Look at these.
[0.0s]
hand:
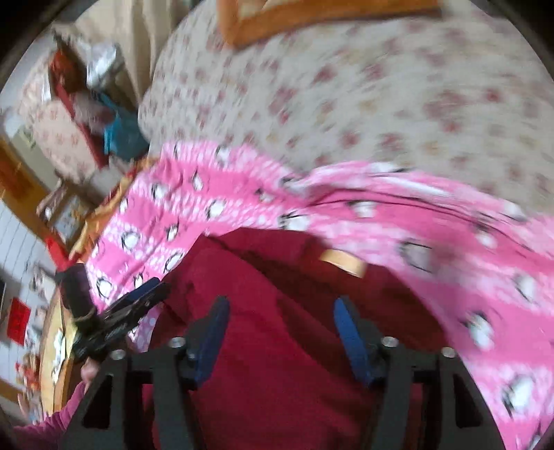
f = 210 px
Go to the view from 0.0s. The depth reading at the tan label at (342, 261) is 9.5 in.
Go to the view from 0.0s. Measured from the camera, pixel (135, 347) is 10.9 in away.
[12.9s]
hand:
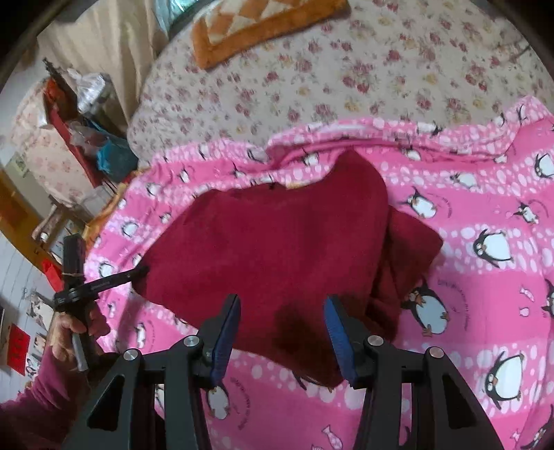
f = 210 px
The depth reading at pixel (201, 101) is 18.2 in.
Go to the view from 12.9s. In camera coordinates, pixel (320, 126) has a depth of 12.6 in.
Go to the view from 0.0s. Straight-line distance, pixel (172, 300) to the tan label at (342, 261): 9.2 in.
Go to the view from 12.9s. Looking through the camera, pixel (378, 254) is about 6.4 in away.
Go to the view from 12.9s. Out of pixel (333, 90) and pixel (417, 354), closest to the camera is pixel (417, 354).
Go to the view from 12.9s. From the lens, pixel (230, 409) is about 6.3 in away.
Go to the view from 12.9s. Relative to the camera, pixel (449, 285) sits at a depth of 5.8 in.
